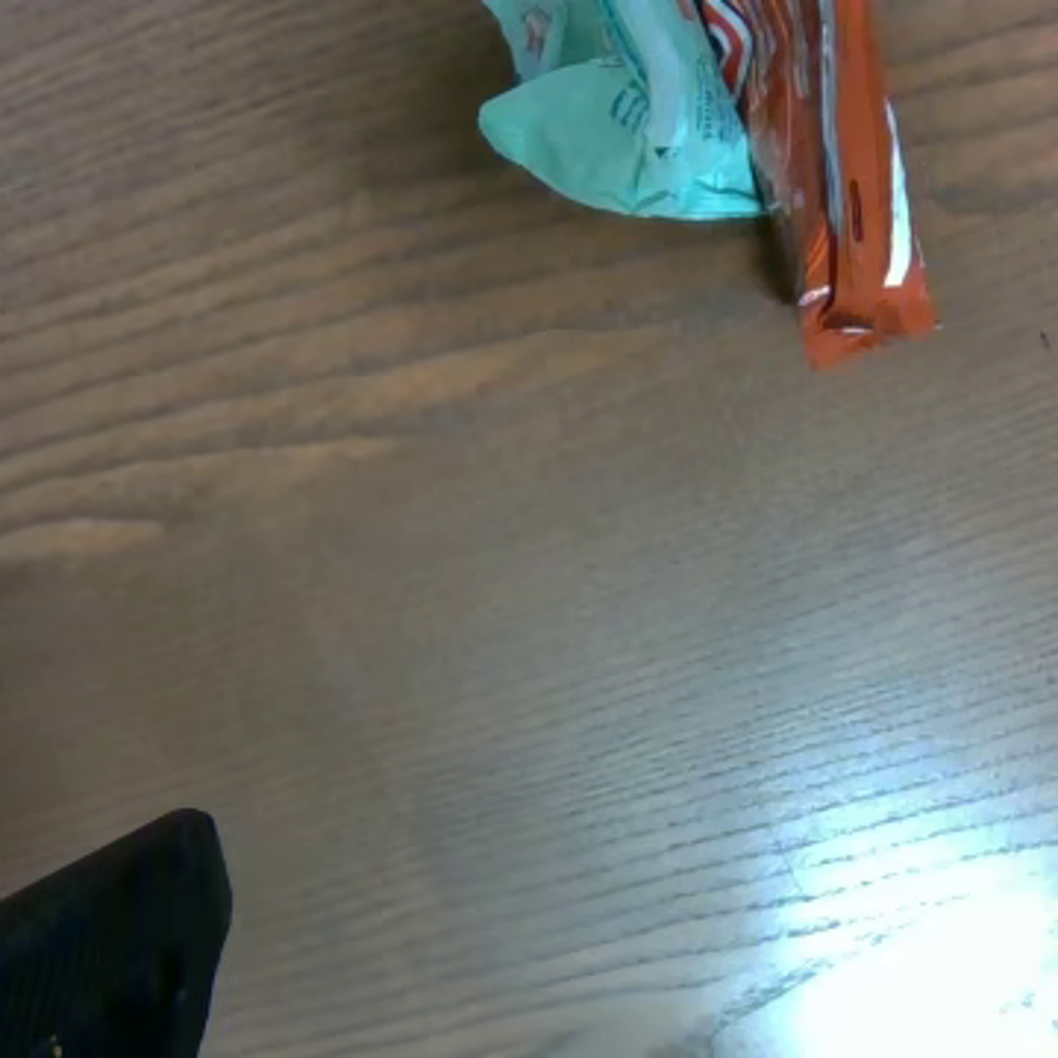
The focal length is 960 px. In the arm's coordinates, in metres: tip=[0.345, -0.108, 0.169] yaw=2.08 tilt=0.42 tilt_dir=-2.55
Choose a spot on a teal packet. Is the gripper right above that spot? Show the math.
Teal packet: at (615, 121)
Going straight down, the gripper lands at: (687, 626)
Error right in the image ~ -0.018 m
Error up in the image ~ 0.124 m
Image right, in the arm's axes = (cos(yaw), sin(yaw)) = (cos(2.08), sin(2.08)) = (-0.487, 0.873)
Image up, in the arm's axes = (-sin(yaw), cos(yaw)) = (-0.873, -0.487)
Move = error right * image right + error up * image up = -0.018 * (-0.487, 0.873) + 0.124 * (-0.873, -0.487) = (-0.099, -0.076) m
Target = tip + move = (0.345, -0.108) + (-0.099, -0.076) = (0.246, -0.184) m
Length of the move = sqrt((-0.099)**2 + (-0.076)**2) = 0.125 m
Lined up (within 0.02 m)? 0.125 >= 0.02, so no
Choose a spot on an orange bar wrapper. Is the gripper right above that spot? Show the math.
Orange bar wrapper: at (797, 48)
Going straight down, the gripper lands at: (687, 626)
Error right in the image ~ 0.026 m
Error up in the image ~ 0.148 m
Image right, in the arm's axes = (cos(yaw), sin(yaw)) = (cos(2.08), sin(2.08)) = (-0.487, 0.873)
Image up, in the arm's axes = (-sin(yaw), cos(yaw)) = (-0.873, -0.487)
Move = error right * image right + error up * image up = 0.026 * (-0.487, 0.873) + 0.148 * (-0.873, -0.487) = (-0.142, -0.049) m
Target = tip + move = (0.345, -0.108) + (-0.142, -0.049) = (0.203, -0.157) m
Length of the move = sqrt((-0.142)**2 + (-0.049)**2) = 0.150 m
Lined up (within 0.02 m)? 0.150 >= 0.02, so no
